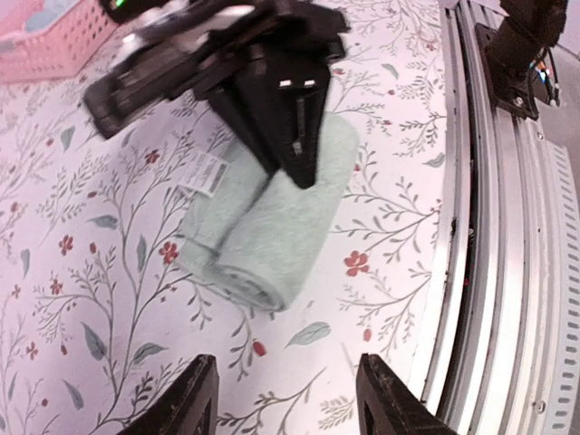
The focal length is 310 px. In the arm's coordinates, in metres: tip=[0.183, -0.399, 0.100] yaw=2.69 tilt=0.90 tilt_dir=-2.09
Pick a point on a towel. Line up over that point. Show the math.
Towel: pixel (256, 236)
Spot straight below the gripper: (276, 361)
Error right in the picture ≈ -0.013 m
Error up in the picture ≈ 0.066 m
Picture right, in the arm's axes = (cos(yaw), sin(yaw)) = (cos(2.69), sin(2.69)) = (-0.900, 0.436)
Picture up, in the arm's axes = (-sin(yaw), cos(yaw)) = (-0.436, -0.900)
Move = error right × picture right + error up × picture up = -0.013 × (-0.900, 0.436) + 0.066 × (-0.436, -0.900) = (-0.017, -0.065) m
Target = tip + move = (0.183, -0.399) + (-0.017, -0.065) = (0.166, -0.464) m
Length of the move = √((-0.017)² + (-0.065)²) = 0.067 m
Lined up to begin with (within 0.02 m)? 0.067 ≥ 0.02, so no
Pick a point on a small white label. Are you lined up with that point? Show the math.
Small white label: pixel (206, 169)
Spot straight below the gripper: (276, 361)
Error right in the picture ≈ -0.056 m
Error up in the picture ≈ 0.138 m
Picture right, in the arm's axes = (cos(yaw), sin(yaw)) = (cos(2.69), sin(2.69)) = (-0.900, 0.436)
Picture up, in the arm's axes = (-sin(yaw), cos(yaw)) = (-0.436, -0.900)
Move = error right × picture right + error up × picture up = -0.056 × (-0.900, 0.436) + 0.138 × (-0.436, -0.900) = (-0.010, -0.149) m
Target = tip + move = (0.183, -0.399) + (-0.010, -0.149) = (0.173, -0.548) m
Length of the move = √((-0.010)² + (-0.149)²) = 0.149 m
Lined up (within 0.02 m)? 0.149 ≥ 0.02, so no
